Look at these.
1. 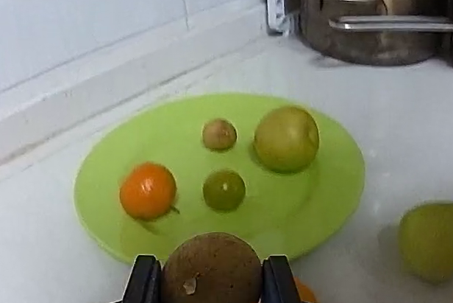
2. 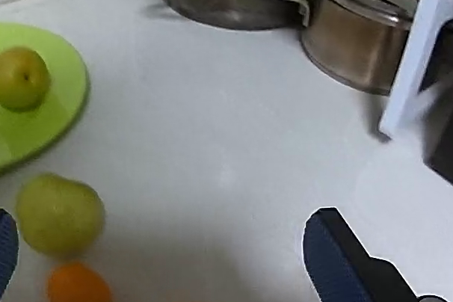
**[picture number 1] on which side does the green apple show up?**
right

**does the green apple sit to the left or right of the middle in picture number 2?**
left

